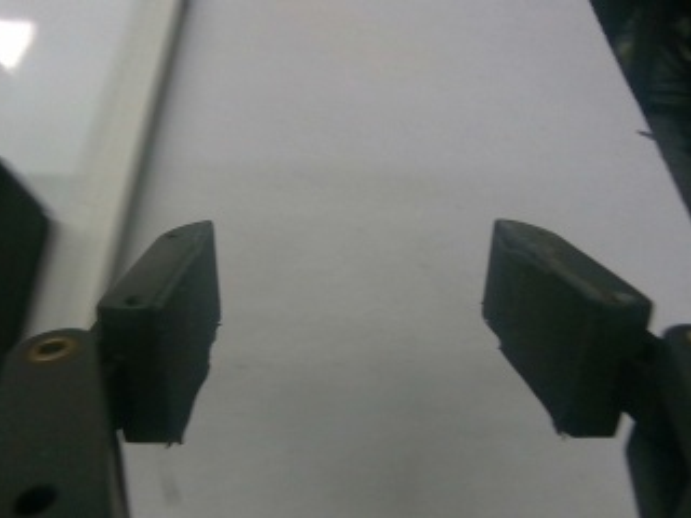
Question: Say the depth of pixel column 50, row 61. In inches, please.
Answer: approx. 7.7 in

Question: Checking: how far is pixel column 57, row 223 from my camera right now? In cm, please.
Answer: approx. 15.3 cm

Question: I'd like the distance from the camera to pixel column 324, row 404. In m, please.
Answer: approx. 0.132 m

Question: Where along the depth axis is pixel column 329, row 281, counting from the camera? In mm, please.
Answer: approx. 153 mm

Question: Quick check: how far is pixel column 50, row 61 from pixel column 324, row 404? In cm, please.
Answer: approx. 18.7 cm

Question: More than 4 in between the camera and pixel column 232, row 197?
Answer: yes

